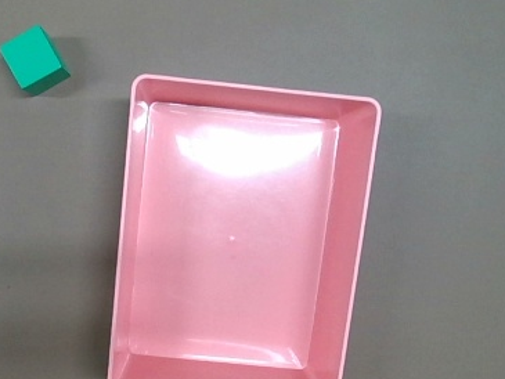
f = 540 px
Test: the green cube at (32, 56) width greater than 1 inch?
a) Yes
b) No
a) Yes
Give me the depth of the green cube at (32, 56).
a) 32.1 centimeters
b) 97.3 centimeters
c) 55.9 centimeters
c) 55.9 centimeters
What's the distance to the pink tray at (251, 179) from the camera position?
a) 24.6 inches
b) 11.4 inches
a) 24.6 inches
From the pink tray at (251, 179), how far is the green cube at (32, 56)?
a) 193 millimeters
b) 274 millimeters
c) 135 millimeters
b) 274 millimeters
